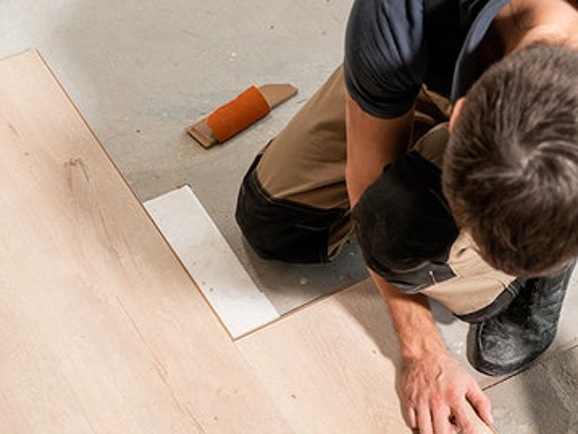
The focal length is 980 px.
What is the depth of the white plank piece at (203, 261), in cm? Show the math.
Edges: (165, 194), (258, 329)
Real size ~ 27.9 cm
Size in pixels = sqrt((258 - 165)**2 + (329 - 194)**2) = 164 px
Distance from the camera = focal length * real size / size in pixels = 980 * 27.9 / 164 = 166.7 cm
